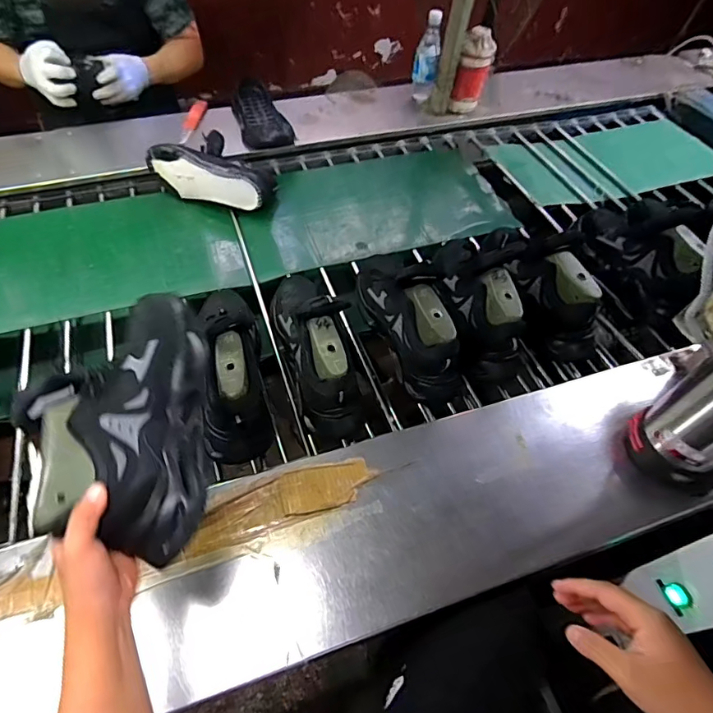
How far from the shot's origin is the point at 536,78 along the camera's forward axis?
1.53 meters

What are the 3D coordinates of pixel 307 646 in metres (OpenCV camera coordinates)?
(-0.060, 0.339, 0.550)

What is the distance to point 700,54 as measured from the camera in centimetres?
183.8

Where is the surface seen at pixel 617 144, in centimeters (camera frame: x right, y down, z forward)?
(75.2, -61.9, 145.7)

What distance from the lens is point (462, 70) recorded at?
4.199 ft

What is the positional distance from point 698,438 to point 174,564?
2.284ft

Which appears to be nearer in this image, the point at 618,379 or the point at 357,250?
the point at 618,379

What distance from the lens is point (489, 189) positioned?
4.024 ft

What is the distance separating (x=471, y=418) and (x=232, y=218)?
2.258ft

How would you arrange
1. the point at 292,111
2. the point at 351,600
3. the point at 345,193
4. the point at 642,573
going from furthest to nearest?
the point at 292,111 → the point at 345,193 → the point at 642,573 → the point at 351,600

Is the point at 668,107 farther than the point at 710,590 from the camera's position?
Yes

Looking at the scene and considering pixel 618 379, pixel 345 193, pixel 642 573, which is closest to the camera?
pixel 642 573

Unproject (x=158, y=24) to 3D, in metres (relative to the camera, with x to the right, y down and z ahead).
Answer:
(-0.564, -0.936, 1.302)

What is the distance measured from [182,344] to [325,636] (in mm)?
384

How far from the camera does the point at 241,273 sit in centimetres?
95.8

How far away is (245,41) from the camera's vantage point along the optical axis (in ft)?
7.45

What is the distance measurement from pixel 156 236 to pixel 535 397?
0.83m

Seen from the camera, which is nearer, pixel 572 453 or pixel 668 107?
pixel 572 453

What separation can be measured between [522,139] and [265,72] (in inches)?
62.60

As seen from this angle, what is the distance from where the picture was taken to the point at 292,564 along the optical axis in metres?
0.60

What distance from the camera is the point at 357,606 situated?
586mm

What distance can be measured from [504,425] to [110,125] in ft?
4.30

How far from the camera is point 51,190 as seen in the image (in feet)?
3.47
